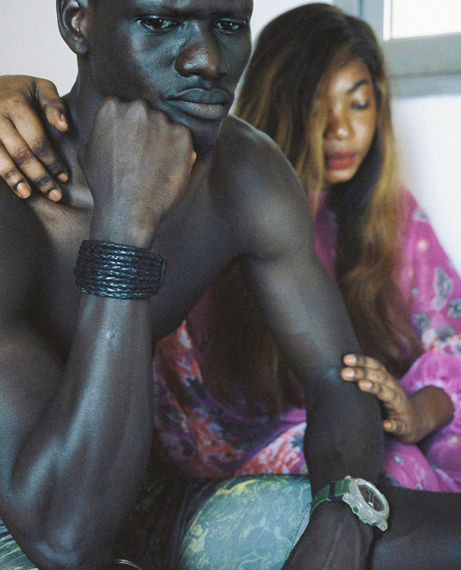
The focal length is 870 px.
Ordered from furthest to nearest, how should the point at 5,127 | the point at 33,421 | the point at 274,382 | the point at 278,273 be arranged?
the point at 274,382, the point at 278,273, the point at 5,127, the point at 33,421

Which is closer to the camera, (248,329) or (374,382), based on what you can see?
(374,382)

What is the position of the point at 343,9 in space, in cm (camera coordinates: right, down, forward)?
(29, -70, 220)

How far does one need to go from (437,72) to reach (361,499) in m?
1.33

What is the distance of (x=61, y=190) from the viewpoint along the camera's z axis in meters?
1.03

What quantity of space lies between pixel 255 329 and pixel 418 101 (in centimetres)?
76

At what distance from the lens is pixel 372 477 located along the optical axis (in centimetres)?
106

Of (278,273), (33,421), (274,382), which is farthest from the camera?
(274,382)

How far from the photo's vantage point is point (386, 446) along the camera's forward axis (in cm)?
144

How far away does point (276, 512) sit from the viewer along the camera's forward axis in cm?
105

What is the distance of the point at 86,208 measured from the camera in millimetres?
1051

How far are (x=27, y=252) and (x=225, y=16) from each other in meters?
0.35

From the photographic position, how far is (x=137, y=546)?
41.4 inches

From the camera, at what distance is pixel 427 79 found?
2.05m

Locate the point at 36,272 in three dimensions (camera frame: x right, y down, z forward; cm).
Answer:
(-22, -1, 99)

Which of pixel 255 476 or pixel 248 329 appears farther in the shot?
pixel 248 329

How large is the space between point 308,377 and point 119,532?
34 centimetres

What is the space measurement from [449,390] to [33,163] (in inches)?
41.7

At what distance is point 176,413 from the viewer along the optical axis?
1613 mm

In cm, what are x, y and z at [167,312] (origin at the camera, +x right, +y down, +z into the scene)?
(-8, 4, 115)

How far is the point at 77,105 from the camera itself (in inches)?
43.0

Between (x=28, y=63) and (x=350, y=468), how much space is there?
2.60m

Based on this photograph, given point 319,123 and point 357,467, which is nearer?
point 357,467
